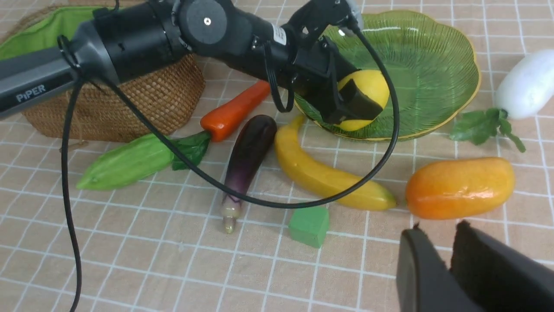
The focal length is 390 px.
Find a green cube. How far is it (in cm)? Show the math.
Position in the image: (308, 224)
Opposite edges: (302, 242), (315, 206)
Apparent span = sqrt((315 - 302)^2 + (242 - 206)^2) = 38 px
Physical span ≈ 4.4 cm
Distance from the camera = focal length * physical span / apparent span = 390 * 4.4 / 38 = 45.2 cm
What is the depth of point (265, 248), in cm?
45.5
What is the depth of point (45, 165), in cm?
58.8
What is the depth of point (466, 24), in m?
0.625
